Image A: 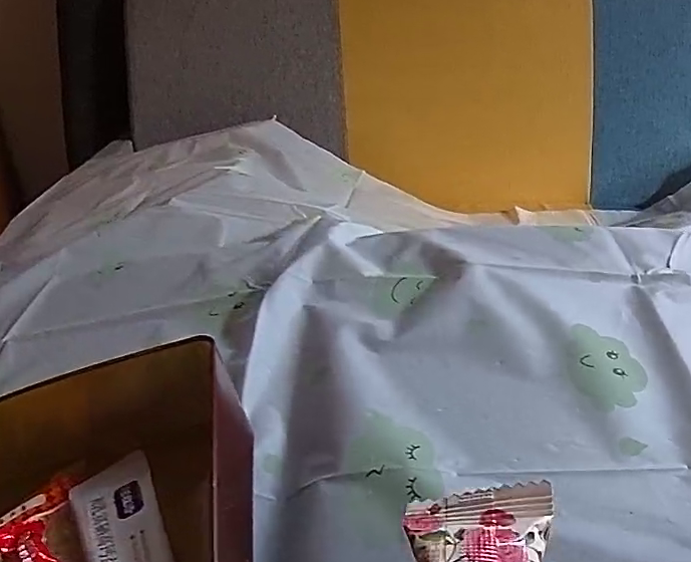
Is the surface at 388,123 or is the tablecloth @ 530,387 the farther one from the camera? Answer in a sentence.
Comparing the surface at 388,123 with the tablecloth @ 530,387, the object at greater depth is the surface at 388,123.
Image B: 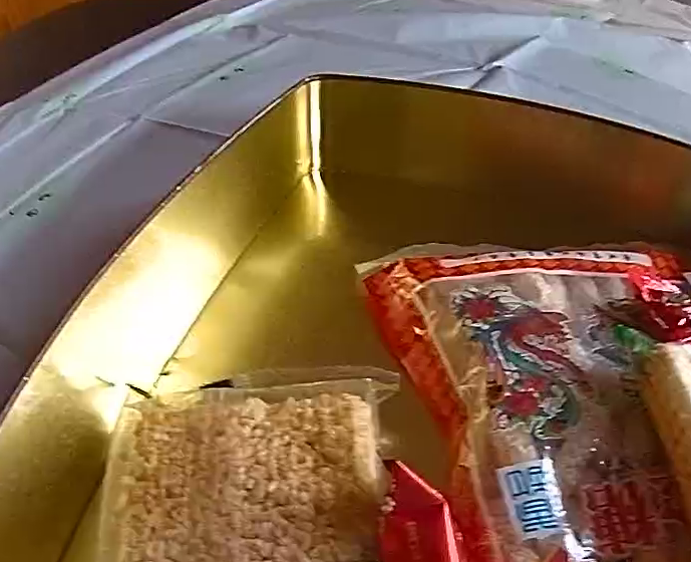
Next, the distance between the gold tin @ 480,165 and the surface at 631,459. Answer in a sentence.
In the real scene, the gold tin @ 480,165 and the surface at 631,459 are separated by 159 mm, point to point.
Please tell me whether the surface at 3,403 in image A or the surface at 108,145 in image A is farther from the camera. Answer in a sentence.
Between the surface at 108,145 in image A and the surface at 3,403 in image A, the one that lies farther from the camera is the surface at 108,145 in image A.
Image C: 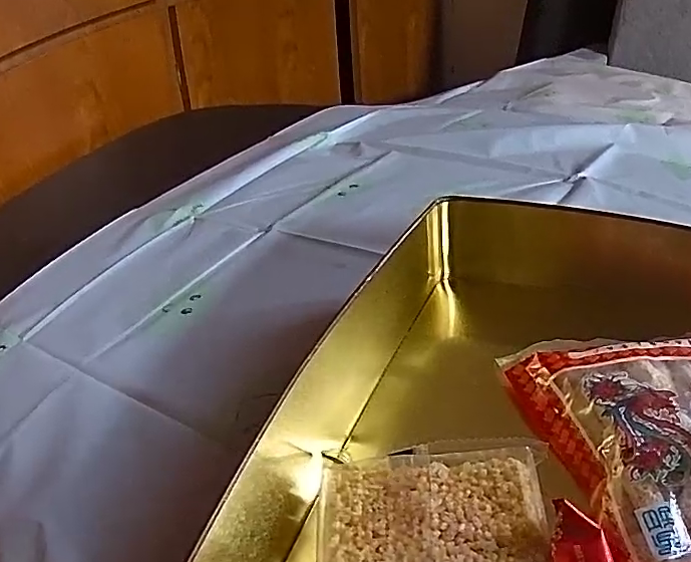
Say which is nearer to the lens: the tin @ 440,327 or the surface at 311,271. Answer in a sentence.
Comparing the tin @ 440,327 and the surface at 311,271, the smaller distance from the camera belongs to the tin @ 440,327.
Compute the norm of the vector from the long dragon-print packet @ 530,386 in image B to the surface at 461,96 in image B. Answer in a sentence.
The surface at 461,96 in image B lies at a distance from the long dragon-print packet @ 530,386 in image B of about 142 mm.
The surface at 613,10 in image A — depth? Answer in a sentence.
The depth at the surface at 613,10 in image A is 823 mm.
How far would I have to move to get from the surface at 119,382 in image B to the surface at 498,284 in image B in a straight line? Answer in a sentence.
The 3D distance between the surface at 119,382 in image B and the surface at 498,284 in image B comes to 128 mm.
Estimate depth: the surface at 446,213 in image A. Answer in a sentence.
The distance from the camera to the surface at 446,213 in image A is 887 mm.
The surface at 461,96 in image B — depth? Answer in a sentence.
The estimated depth of the surface at 461,96 in image B from the camera is 257 mm.
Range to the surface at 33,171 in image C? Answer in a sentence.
The surface at 33,171 in image C has a depth from the camera of 745 mm.
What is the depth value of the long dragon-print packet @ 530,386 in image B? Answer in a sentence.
The long dragon-print packet @ 530,386 in image B is at a depth of 168 mm.
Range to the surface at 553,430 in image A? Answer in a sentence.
The surface at 553,430 in image A has a depth from the camera of 269 mm.
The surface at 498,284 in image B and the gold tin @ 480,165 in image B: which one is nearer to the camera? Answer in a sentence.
Between the surface at 498,284 in image B and the gold tin @ 480,165 in image B, the one closer to the camera is the surface at 498,284 in image B.
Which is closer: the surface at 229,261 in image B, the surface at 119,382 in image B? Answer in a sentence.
Comparing the surface at 229,261 in image B with the surface at 119,382 in image B, the nearer to the camera is the surface at 119,382 in image B.
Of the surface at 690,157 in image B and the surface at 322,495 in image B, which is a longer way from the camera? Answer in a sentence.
Of the surface at 690,157 in image B and the surface at 322,495 in image B, the camera is farther from the surface at 690,157 in image B.
